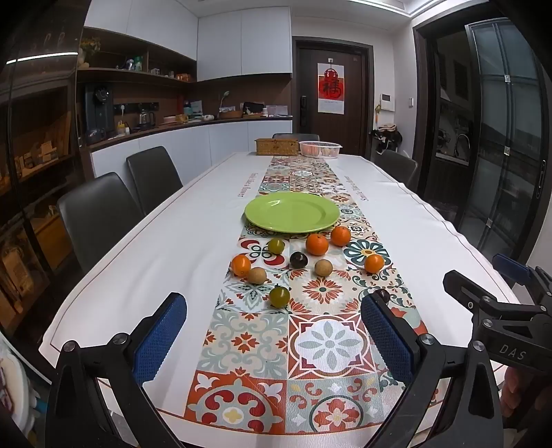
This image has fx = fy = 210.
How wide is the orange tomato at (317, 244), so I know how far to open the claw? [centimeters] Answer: around 4.1 centimeters
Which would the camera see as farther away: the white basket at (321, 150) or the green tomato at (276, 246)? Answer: the white basket
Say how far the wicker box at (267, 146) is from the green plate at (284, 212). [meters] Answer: around 0.853 meters
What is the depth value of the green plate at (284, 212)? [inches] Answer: around 20.4 inches
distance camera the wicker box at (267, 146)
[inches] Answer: around 48.0 inches
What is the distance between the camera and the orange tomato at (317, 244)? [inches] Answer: around 14.1 inches
